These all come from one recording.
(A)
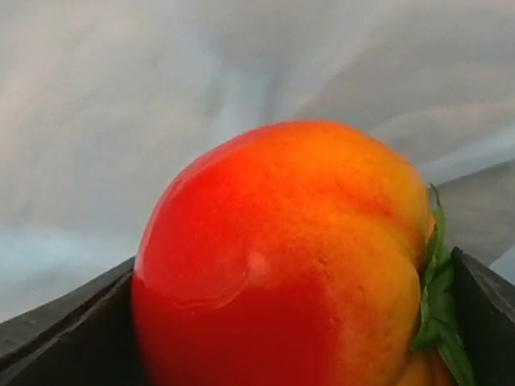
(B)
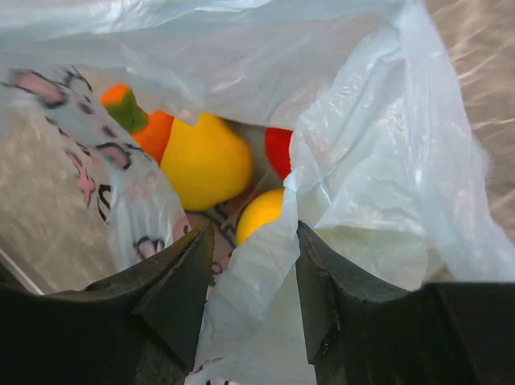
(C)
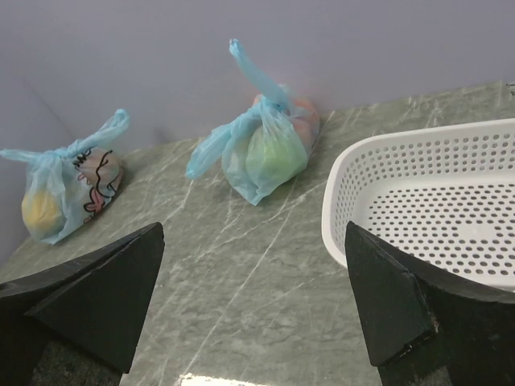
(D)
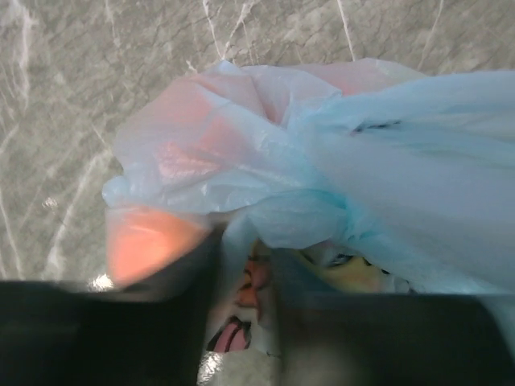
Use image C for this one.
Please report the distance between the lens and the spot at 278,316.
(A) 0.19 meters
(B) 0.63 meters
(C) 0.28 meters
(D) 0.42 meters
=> (D) 0.42 meters
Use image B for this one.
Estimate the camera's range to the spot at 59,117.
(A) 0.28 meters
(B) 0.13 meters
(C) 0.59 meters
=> (B) 0.13 meters
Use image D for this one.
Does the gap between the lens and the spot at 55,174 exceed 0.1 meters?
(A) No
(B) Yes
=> (B) Yes
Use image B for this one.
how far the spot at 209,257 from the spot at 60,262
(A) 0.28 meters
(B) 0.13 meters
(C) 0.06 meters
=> (A) 0.28 meters
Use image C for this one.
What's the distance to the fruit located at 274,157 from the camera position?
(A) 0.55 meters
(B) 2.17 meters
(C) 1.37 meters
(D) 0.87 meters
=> (A) 0.55 meters
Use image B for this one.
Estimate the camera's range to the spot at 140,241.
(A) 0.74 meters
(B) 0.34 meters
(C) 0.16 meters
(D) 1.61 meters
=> (C) 0.16 meters
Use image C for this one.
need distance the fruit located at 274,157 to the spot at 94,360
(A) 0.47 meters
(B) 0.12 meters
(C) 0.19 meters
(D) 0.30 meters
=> (A) 0.47 meters
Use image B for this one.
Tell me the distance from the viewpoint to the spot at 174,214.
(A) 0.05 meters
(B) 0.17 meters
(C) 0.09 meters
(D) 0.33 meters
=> (B) 0.17 meters
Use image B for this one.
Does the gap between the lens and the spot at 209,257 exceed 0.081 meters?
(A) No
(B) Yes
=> (B) Yes
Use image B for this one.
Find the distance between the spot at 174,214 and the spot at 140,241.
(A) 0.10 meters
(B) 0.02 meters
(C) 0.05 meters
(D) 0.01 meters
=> (B) 0.02 meters
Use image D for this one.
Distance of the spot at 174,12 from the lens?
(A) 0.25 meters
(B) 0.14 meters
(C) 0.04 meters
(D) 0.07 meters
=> (A) 0.25 meters
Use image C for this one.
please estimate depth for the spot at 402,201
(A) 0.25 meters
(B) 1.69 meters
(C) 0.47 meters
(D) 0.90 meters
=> (C) 0.47 meters
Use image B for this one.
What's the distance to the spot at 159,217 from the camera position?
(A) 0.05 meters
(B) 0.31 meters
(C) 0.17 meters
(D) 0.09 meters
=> (C) 0.17 meters
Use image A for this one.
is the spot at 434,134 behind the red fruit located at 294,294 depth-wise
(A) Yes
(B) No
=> (A) Yes
